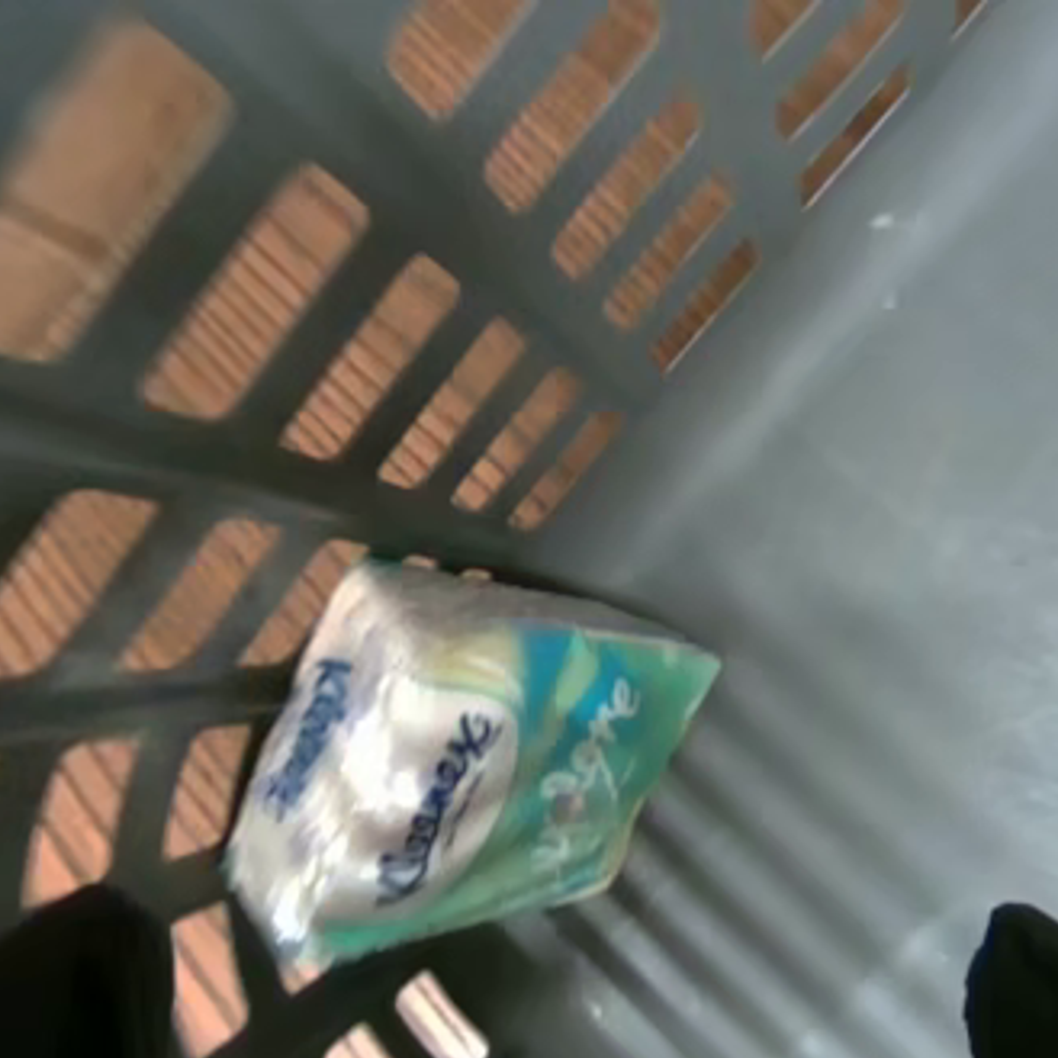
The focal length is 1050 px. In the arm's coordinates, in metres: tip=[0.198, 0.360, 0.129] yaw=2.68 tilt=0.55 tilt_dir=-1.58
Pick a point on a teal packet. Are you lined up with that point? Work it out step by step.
Teal packet: pixel (496, 702)
Where the gripper would land: (704, 779)
Gap right in the image: about -0.021 m
Gap up in the image: about 0.019 m
Image right, in the arm's axes = (cos(yaw), sin(yaw)) = (cos(2.68), sin(2.68)) = (-0.895, 0.445)
Image up, in the arm's axes = (-sin(yaw), cos(yaw)) = (-0.445, -0.895)
Move = gap right * image right + gap up * image up = -0.021 * (-0.895, 0.445) + 0.019 * (-0.445, -0.895) = (0.010, -0.026) m
Target = tip + move = (0.198, 0.360) + (0.010, -0.026) = (0.208, 0.334) m
Length of the move = sqrt(0.010^2 + (-0.026)^2) = 0.028 m
Lined up (within 0.02 m)? 0.028 >= 0.02, so no
